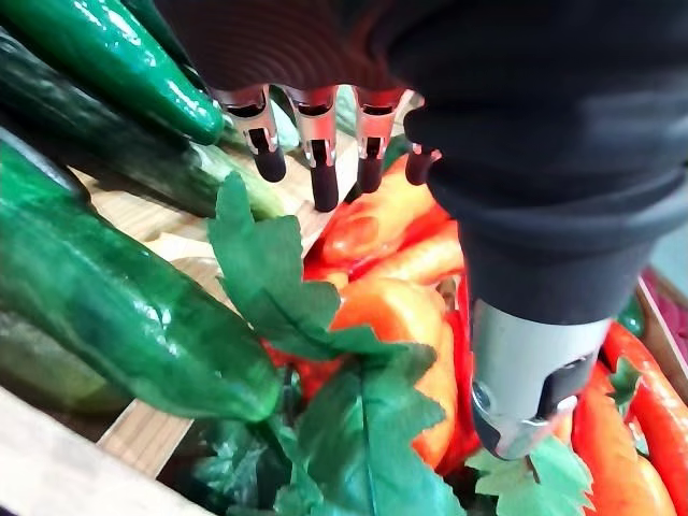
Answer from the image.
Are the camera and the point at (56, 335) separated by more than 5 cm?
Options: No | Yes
Yes
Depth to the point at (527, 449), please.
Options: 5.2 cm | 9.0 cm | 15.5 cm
9.0 cm
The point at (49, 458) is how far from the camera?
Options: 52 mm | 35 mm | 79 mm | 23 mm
79 mm
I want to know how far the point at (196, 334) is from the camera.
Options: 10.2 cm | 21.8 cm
10.2 cm
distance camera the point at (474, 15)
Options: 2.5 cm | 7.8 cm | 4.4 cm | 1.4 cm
4.4 cm
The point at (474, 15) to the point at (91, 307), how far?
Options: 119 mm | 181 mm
119 mm
